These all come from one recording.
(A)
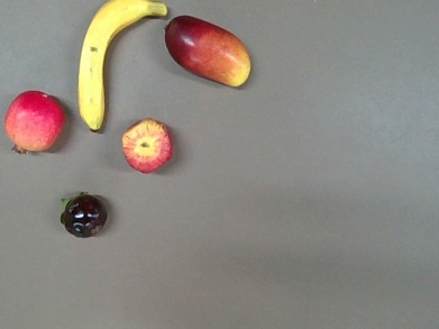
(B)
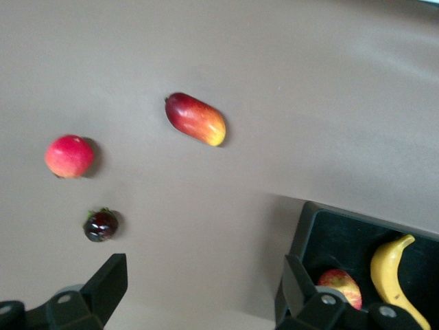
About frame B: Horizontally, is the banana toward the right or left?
right

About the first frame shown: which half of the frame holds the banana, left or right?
left

